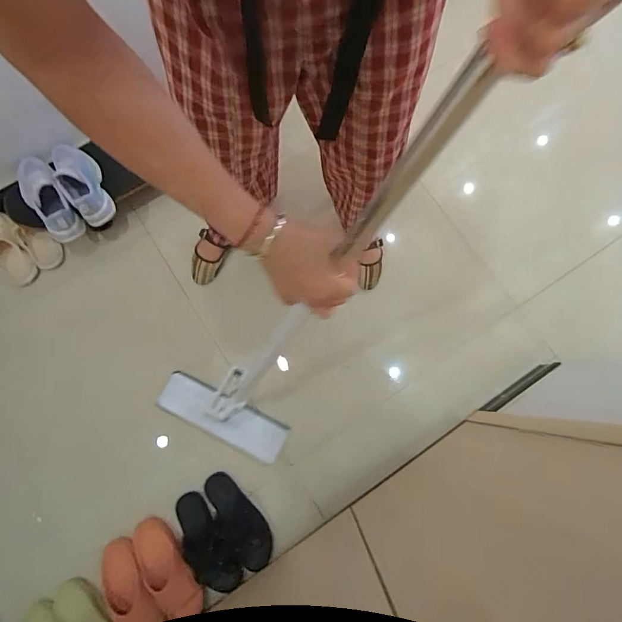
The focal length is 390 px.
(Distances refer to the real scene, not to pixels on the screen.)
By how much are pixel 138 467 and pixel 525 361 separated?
112.8cm

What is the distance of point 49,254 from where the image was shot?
3.584ft

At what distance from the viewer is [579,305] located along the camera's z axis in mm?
1247

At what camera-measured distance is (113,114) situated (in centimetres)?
29.0

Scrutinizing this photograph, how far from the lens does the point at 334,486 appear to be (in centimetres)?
103.1

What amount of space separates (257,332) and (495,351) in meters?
0.72

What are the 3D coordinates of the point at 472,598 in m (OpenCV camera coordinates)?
(0.296, 0.526, 0.715)

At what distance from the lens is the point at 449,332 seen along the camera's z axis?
1221 mm

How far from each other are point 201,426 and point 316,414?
0.31m

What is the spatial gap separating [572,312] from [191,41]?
50.13 inches

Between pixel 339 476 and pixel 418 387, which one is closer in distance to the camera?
pixel 339 476

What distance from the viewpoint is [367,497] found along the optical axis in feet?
3.01

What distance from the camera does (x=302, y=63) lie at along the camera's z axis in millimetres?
509

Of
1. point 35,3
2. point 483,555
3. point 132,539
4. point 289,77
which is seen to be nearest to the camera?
point 35,3

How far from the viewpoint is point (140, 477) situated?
1.00m

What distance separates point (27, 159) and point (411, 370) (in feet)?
3.94

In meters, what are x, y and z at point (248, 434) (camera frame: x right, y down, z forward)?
(-0.162, 0.319, 1.010)

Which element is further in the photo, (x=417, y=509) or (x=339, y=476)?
(x=339, y=476)

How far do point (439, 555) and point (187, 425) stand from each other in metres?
0.67

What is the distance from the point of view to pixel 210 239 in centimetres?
109.8

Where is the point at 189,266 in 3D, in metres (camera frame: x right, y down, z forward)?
(-0.360, -0.132, 1.163)

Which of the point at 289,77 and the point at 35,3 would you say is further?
the point at 289,77

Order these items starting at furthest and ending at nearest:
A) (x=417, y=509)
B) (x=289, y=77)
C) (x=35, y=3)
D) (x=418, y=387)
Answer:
1. (x=418, y=387)
2. (x=417, y=509)
3. (x=289, y=77)
4. (x=35, y=3)
